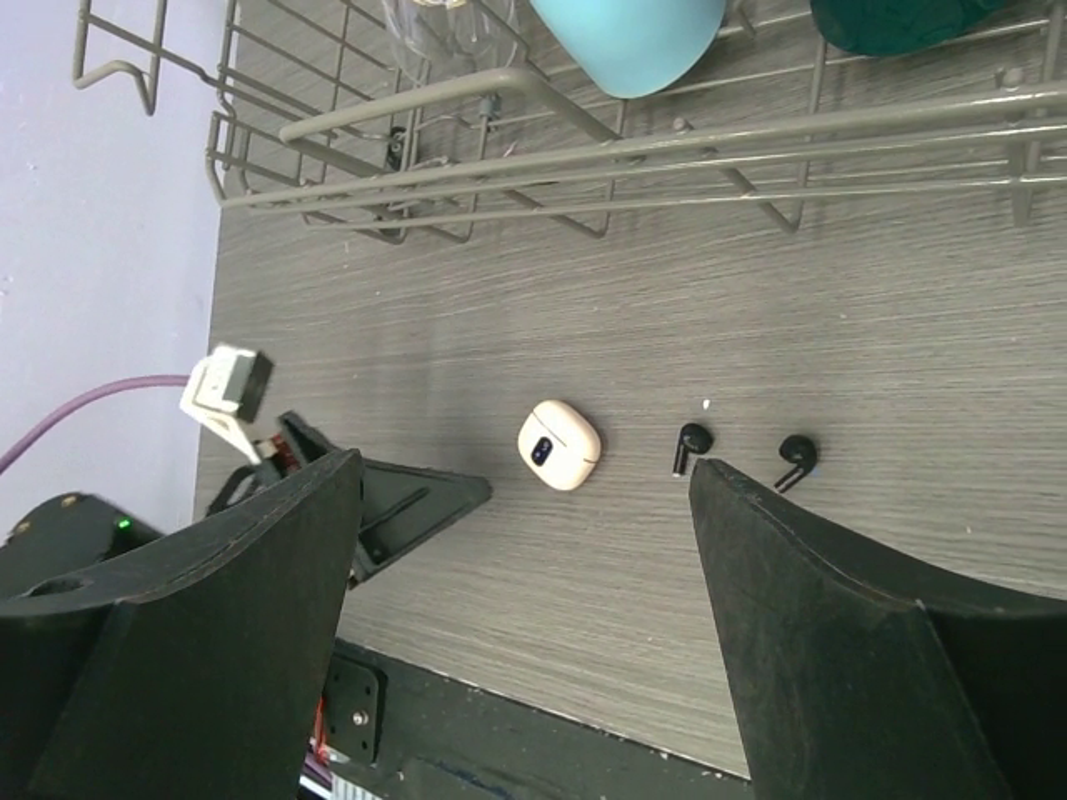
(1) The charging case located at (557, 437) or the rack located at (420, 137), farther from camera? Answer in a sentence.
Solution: In this photo, of the charging case located at (557, 437) and the rack located at (420, 137), the more distant one is the rack.
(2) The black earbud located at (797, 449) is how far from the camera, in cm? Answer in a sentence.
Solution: The depth of the black earbud located at (797, 449) is 31.6 cm.
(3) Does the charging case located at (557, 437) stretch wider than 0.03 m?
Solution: yep
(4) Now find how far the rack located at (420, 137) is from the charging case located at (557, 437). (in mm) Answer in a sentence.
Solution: distance from the charging case located at (557, 437) to the rack located at (420, 137) is roughly 287 mm
